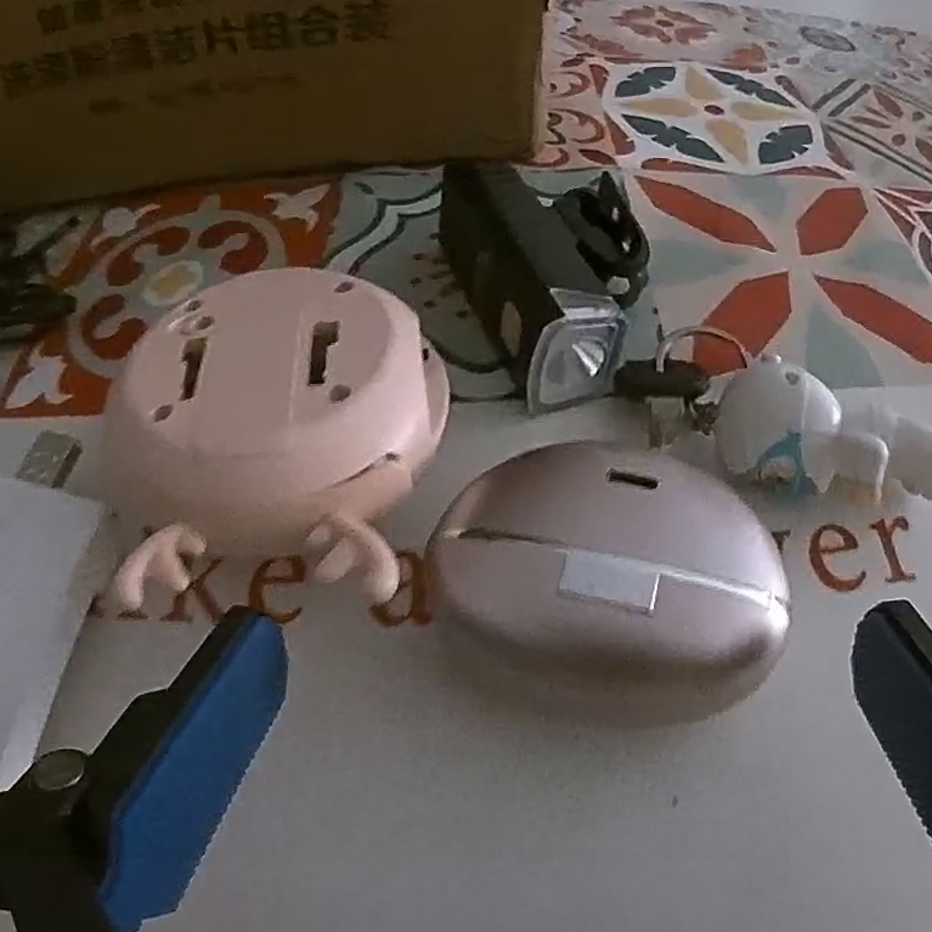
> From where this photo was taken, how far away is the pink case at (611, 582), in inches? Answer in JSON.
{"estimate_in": 4.4}
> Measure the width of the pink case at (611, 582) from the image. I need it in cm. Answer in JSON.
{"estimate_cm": 6.0}
